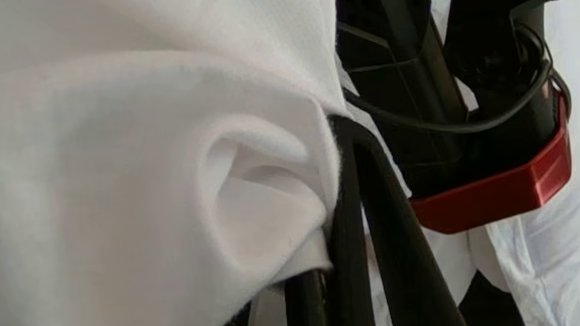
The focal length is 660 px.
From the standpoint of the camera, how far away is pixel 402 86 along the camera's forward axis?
1.266ft

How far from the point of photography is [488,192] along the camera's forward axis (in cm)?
47.3

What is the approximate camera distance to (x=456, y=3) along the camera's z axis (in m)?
0.370

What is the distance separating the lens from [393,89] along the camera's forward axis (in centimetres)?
38.8
